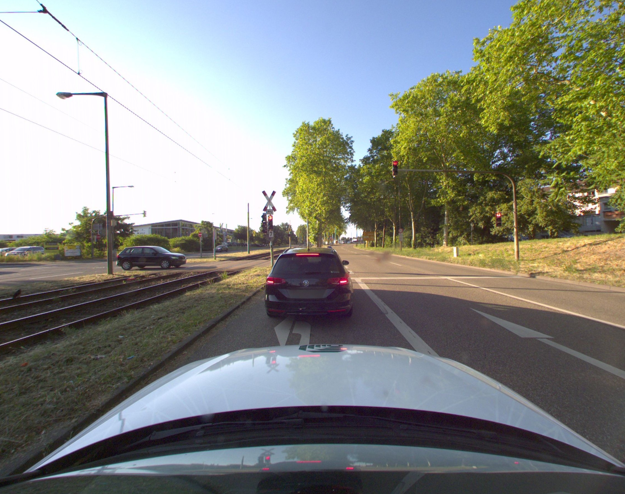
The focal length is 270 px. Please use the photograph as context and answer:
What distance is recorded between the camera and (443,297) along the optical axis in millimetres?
7366

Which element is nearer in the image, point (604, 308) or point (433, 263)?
point (604, 308)

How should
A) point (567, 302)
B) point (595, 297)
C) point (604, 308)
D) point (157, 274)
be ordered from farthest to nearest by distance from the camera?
point (157, 274), point (595, 297), point (567, 302), point (604, 308)

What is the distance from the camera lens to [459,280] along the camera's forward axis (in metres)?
10.5

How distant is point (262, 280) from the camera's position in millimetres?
10490

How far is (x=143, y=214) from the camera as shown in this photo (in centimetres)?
3467

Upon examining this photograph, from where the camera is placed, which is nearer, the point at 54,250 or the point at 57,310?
the point at 57,310

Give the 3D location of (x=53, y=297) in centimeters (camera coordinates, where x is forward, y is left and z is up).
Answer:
(961, 903, -172)

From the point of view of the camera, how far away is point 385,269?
15222 mm

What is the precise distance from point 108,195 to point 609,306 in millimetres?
20459

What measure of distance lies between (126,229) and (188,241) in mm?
23626

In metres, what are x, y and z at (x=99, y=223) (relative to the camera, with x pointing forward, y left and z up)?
(37.82, 29.47, 3.29)

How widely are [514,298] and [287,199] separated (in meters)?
57.2

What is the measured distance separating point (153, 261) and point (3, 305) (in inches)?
429

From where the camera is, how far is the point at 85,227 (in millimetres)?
39184

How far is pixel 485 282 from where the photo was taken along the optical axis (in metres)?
9.95

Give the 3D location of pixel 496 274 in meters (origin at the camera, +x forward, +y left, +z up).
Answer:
(12.52, -8.70, -1.26)

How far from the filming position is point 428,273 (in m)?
13.1

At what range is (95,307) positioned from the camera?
24.7 feet

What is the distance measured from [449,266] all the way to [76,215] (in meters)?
47.5

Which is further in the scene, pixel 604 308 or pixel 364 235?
pixel 364 235

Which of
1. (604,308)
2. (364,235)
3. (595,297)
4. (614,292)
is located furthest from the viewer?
(364,235)

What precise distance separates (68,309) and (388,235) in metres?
72.7
